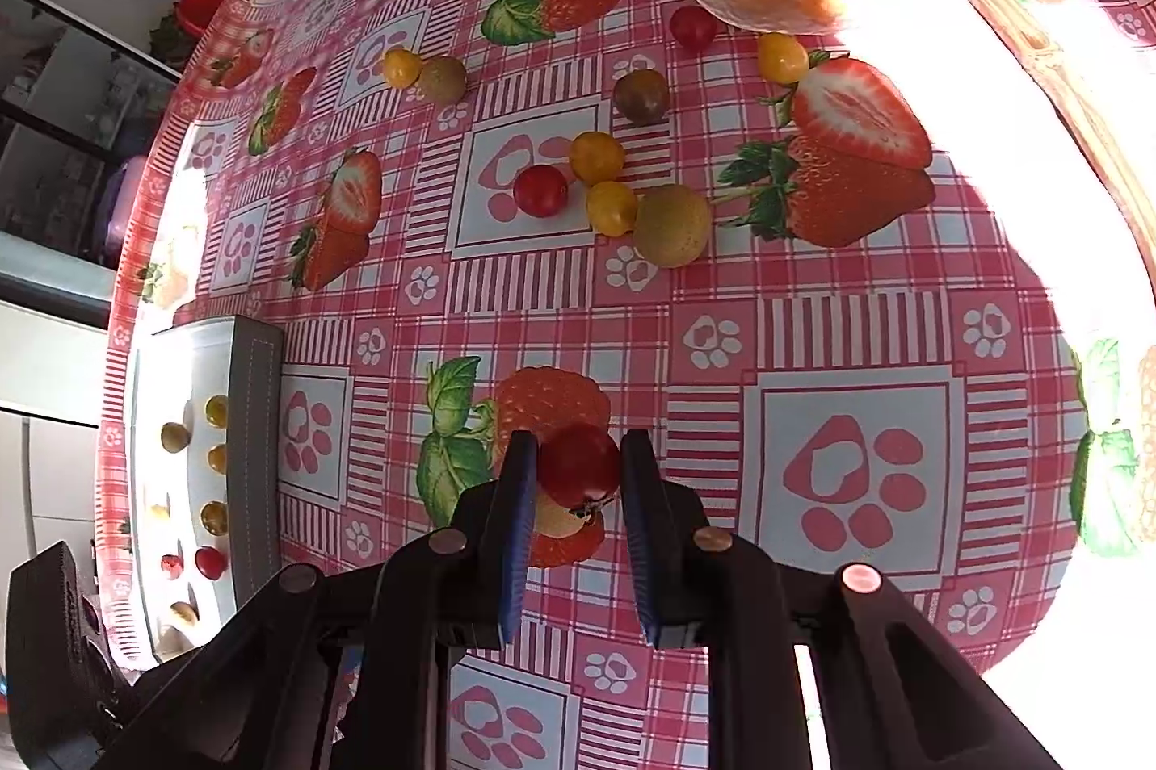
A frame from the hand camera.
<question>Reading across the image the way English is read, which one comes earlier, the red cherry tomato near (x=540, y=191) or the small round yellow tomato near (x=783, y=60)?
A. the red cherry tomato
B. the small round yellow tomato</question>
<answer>A. the red cherry tomato</answer>
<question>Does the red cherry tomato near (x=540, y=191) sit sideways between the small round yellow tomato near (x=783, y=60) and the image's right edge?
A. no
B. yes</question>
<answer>A. no</answer>
